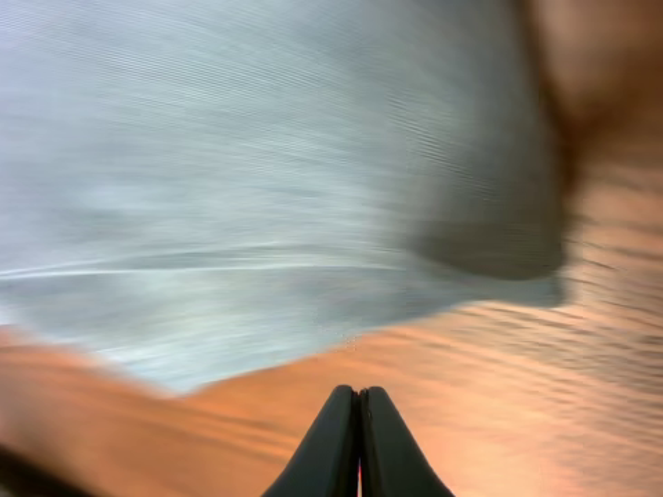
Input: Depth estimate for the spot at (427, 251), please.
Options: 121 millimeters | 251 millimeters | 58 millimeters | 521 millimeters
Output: 121 millimeters
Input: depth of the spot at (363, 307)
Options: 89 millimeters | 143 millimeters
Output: 143 millimeters
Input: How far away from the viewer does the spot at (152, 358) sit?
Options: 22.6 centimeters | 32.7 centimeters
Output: 22.6 centimeters
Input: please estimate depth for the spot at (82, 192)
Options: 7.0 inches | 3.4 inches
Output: 7.0 inches
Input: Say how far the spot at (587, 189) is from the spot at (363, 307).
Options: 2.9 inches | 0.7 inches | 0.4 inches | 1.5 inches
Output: 2.9 inches
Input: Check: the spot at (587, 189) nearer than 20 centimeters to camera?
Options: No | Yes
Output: Yes
